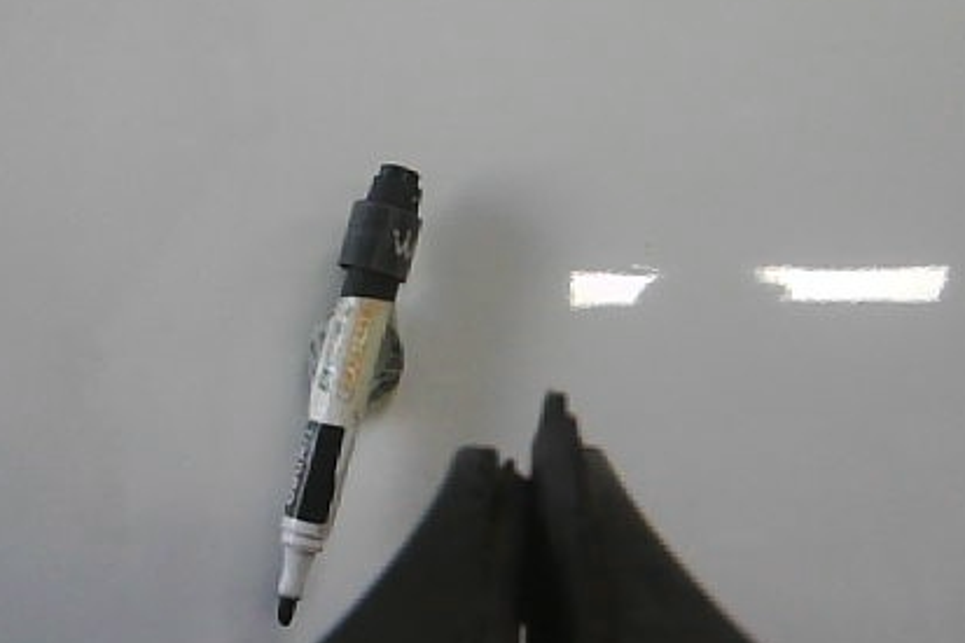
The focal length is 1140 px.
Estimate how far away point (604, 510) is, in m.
0.11
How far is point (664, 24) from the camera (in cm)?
38.1
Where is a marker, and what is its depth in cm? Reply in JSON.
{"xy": [379, 244], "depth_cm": 34.2}
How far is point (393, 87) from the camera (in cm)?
37.6
